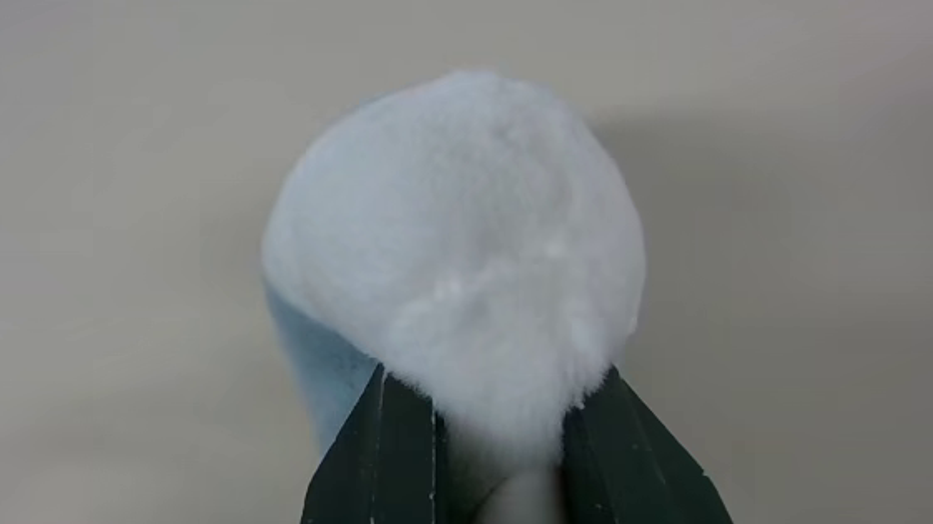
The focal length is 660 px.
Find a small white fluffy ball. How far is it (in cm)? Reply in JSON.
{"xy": [463, 260], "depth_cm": 7.2}
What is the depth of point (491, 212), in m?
0.073
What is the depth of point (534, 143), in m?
0.077
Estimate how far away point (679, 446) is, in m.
0.067
